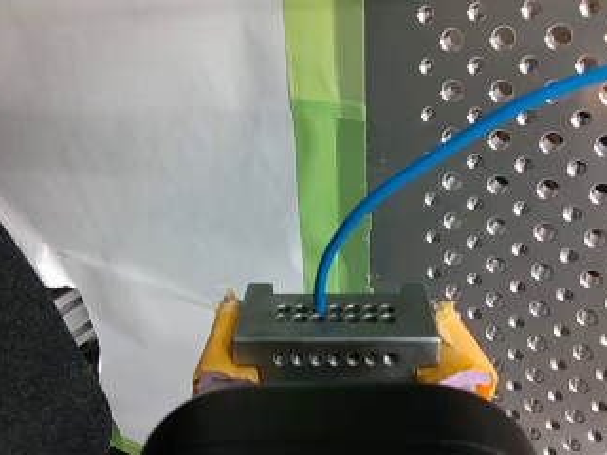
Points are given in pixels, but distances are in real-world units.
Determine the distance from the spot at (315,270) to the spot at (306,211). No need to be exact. About 4cm
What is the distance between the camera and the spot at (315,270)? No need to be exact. About 32cm
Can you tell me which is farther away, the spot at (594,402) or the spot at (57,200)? The spot at (57,200)
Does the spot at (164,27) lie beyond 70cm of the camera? No
